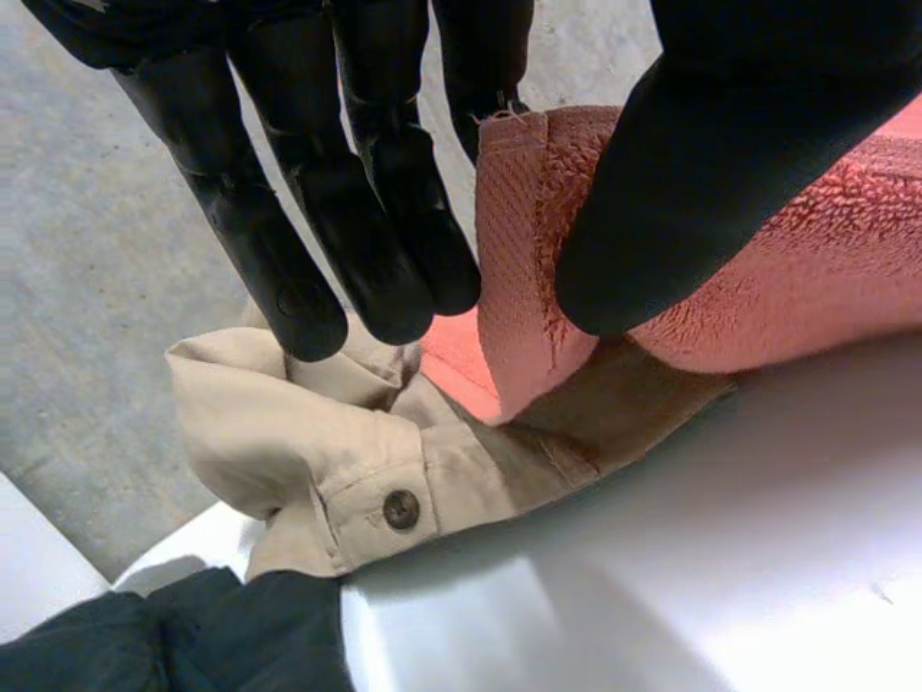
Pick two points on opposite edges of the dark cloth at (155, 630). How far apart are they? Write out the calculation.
Actual size ≈ 14.8 cm
Opposite edges: (32, 630), (339, 630)
Size in pixels = 339 - 32 = 307 px
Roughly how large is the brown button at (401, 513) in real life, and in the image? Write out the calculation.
Actual size ≈ 1.7 cm
Opposite edges: (401, 490), (401, 529)
Size in pixels = 529 - 490 = 39 px
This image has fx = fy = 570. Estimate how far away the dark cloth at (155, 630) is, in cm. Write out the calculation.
Distance from the camera = focal length × actual size / size in pixels = 570 × 14.8 / 307 = 27.5 cm
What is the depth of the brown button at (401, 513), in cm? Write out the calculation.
Distance from the camera = focal length × actual size / size in pixels = 570 × 1.7 / 39 = 24.8 cm
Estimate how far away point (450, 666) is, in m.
0.226
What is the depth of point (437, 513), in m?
0.256
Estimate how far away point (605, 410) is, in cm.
28.3
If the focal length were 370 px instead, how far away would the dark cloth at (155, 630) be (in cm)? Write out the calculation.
Distance from the camera = focal length × actual size / size in pixels = 370 × 14.8 / 307 = 17.8 cm
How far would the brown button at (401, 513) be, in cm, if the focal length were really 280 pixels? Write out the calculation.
Distance from the camera = focal length × actual size / size in pixels = 280 × 1.7 / 39 = 12.2 cm
